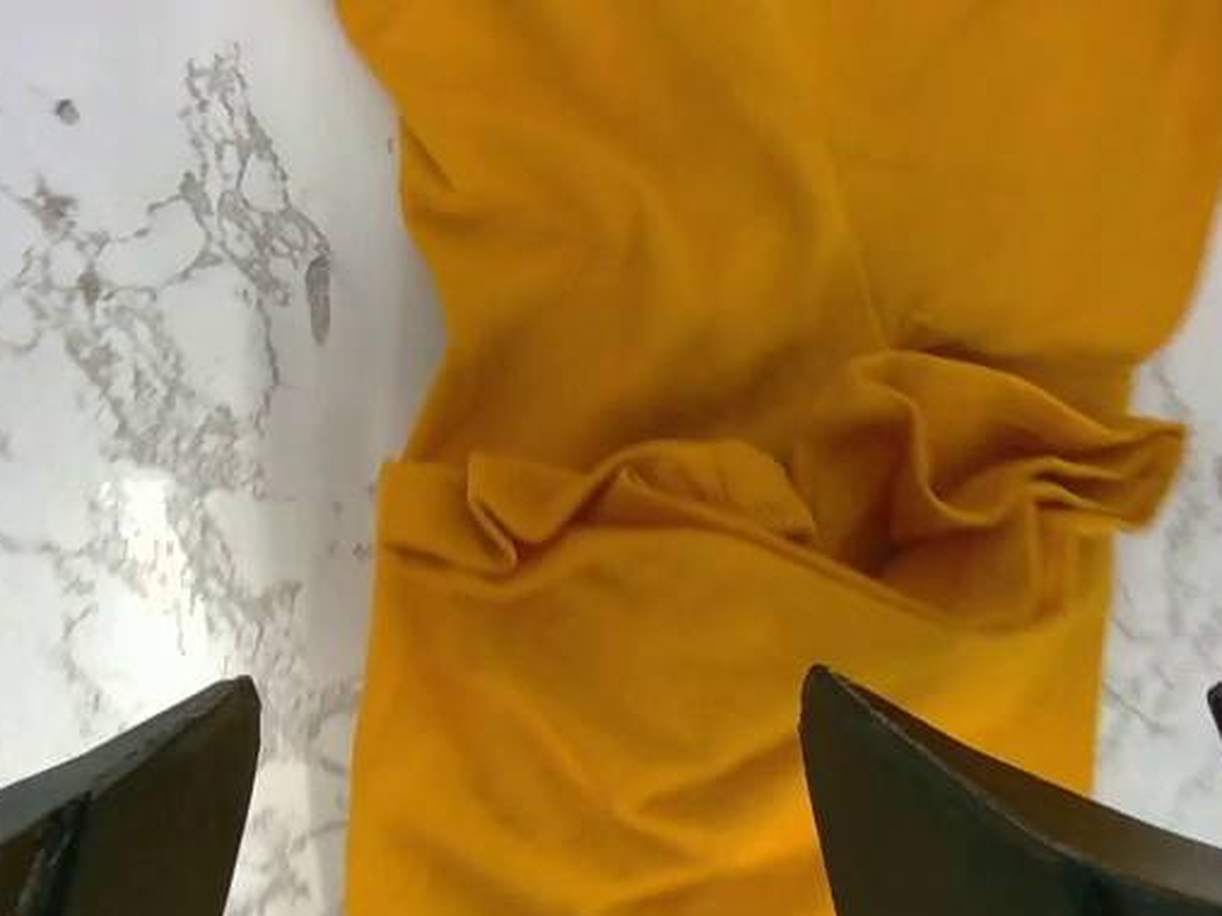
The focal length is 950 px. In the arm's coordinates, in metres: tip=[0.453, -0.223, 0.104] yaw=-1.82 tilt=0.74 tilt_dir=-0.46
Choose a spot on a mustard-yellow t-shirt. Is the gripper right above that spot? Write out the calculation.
Mustard-yellow t-shirt: pixel (717, 242)
Spot straight below the gripper: (486, 637)
Error right in the image ~ 0.051 m
Error up in the image ~ 0.080 m
Image right, in the arm's axes = (cos(yaw), sin(yaw)) = (cos(-1.82), sin(-1.82)) = (-0.247, -0.969)
Image up, in the arm's axes = (-sin(yaw), cos(yaw)) = (0.969, -0.247)
Move = error right * image right + error up * image up = 0.051 * (-0.247, -0.969) + 0.080 * (0.969, -0.247) = (0.065, -0.069) m
Target = tip + move = (0.453, -0.223) + (0.065, -0.069) = (0.518, -0.292) m
Distance to move = sqrt(0.065**2 + (-0.069)**2) = 0.095 m
Lined up (within 0.02 m)? 0.095 >= 0.02, so no
